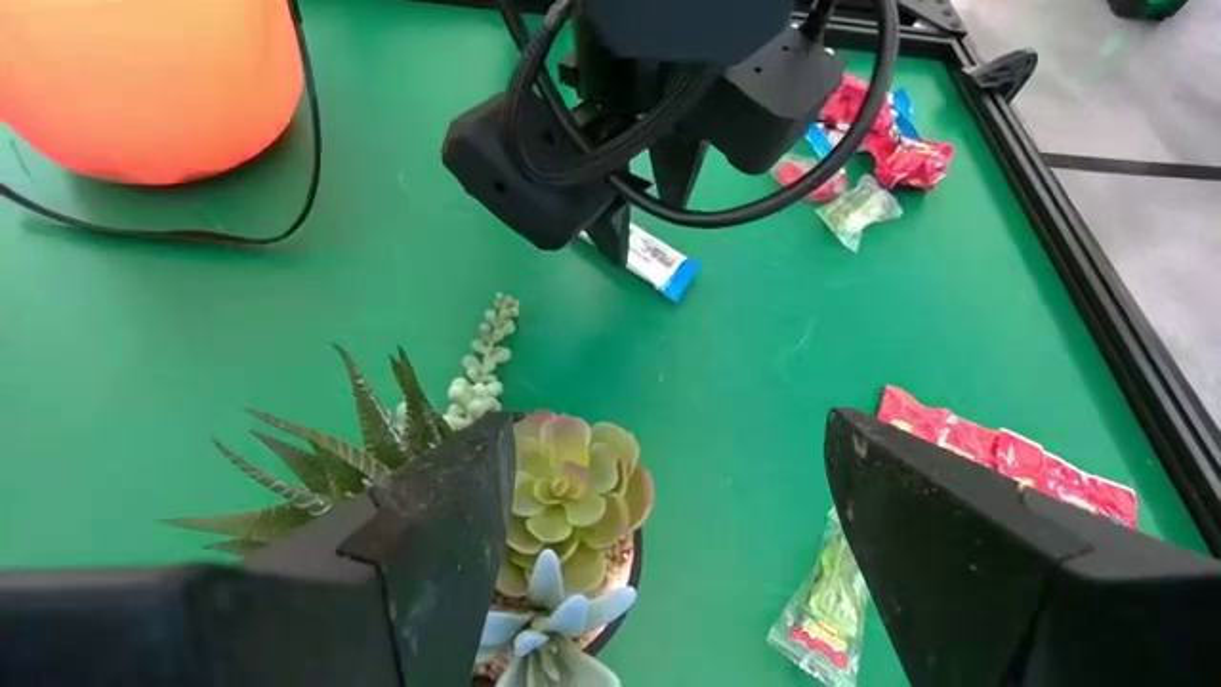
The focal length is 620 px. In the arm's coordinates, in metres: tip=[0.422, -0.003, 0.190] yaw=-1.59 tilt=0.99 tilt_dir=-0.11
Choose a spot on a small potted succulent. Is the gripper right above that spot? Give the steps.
Small potted succulent: at (563, 500)
Going straight down, the gripper lands at: (598, 587)
Error right in the image: about -0.012 m
Error up in the image: about 0.032 m
Image right, in the arm's axes = (cos(yaw), sin(yaw)) = (cos(-1.59), sin(-1.59)) = (-0.019, -1.000)
Image up, in the arm's axes = (-sin(yaw), cos(yaw)) = (1.000, -0.019)
Move = error right * image right + error up * image up = -0.012 * (-0.019, -1.000) + 0.032 * (1.000, -0.019) = (0.032, 0.011) m
Target = tip + move = (0.422, -0.003) + (0.032, 0.011) = (0.454, 0.008) m
Length of the move = sqrt(0.032^2 + 0.011^2) = 0.034 m
Lined up (within 0.02 m)? 0.034 >= 0.02, so no
